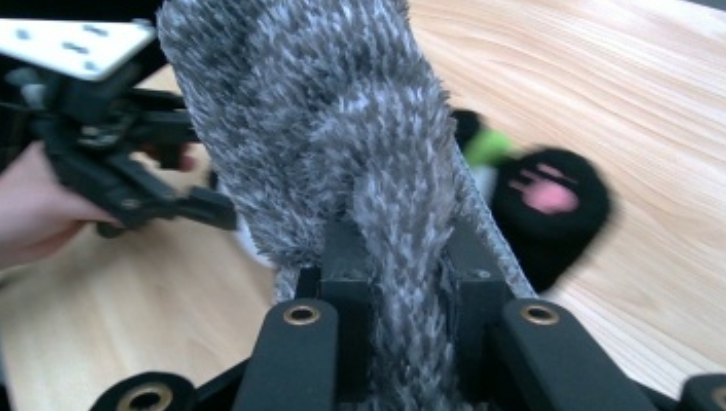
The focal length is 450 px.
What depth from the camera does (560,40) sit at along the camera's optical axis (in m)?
0.39

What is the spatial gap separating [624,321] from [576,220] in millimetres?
137

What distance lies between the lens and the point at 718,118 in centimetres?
30.7

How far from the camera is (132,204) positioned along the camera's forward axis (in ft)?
0.84

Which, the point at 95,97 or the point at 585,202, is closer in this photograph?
the point at 585,202

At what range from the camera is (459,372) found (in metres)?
0.08

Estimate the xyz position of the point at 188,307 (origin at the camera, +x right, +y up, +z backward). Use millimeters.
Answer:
(-126, -74, -319)

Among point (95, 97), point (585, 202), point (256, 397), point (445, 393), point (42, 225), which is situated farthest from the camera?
point (42, 225)

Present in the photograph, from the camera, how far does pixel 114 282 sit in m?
0.35

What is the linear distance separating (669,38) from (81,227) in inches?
18.22

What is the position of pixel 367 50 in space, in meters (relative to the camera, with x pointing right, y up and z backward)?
(0.001, 0.032, -0.092)

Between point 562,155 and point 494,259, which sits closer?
point 494,259

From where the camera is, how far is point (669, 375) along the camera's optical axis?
0.747 ft

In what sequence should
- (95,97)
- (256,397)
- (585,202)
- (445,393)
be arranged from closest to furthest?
(256,397) → (445,393) → (585,202) → (95,97)

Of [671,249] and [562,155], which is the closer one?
[562,155]

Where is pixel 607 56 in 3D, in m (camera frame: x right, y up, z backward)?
(0.196, 0.119, -0.361)

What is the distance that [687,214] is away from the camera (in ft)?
0.90

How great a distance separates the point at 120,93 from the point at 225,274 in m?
0.14

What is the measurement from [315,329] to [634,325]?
242 mm

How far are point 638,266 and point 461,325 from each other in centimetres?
23.7

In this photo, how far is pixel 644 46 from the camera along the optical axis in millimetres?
359

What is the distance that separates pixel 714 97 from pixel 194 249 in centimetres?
39.6

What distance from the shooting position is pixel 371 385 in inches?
3.07
